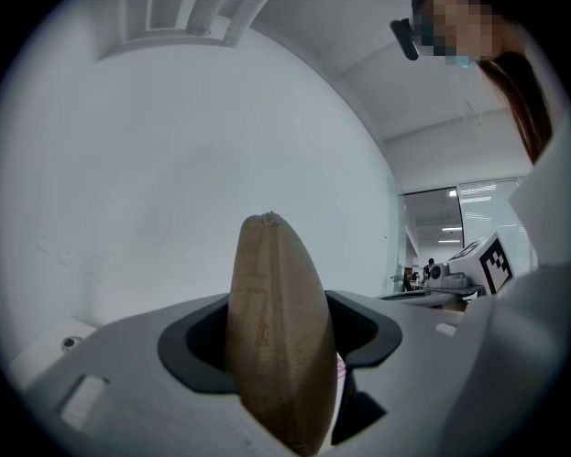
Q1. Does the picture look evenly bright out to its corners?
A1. No, the corners are dark, as is common with a wide fisheye lens.

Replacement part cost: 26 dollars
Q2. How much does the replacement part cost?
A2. 26 dollars

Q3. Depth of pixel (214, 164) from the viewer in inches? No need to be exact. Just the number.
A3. 15

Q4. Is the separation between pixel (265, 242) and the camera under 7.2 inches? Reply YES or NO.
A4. YES.

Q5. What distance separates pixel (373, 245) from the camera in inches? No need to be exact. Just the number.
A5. 41

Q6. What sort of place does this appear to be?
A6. It looks like an indoor room with plain white walls and a glass partition.

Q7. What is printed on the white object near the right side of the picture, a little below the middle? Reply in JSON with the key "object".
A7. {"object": "black and white square marker"}

